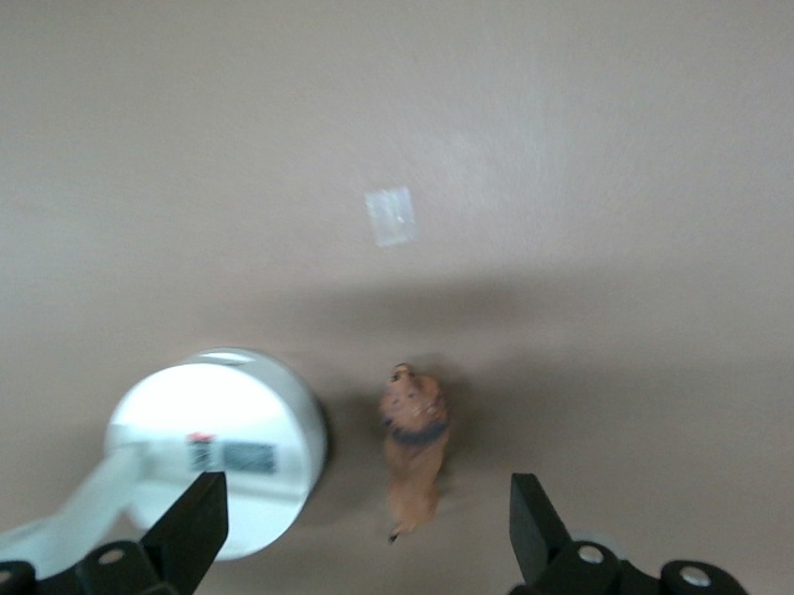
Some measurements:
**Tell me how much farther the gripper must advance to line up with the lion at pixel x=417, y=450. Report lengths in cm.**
5.7 cm

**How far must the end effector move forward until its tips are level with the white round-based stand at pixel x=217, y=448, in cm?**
10.6 cm

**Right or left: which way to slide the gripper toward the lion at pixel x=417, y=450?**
right

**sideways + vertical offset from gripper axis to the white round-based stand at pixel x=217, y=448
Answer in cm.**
left: 9.4 cm, down: 3.0 cm

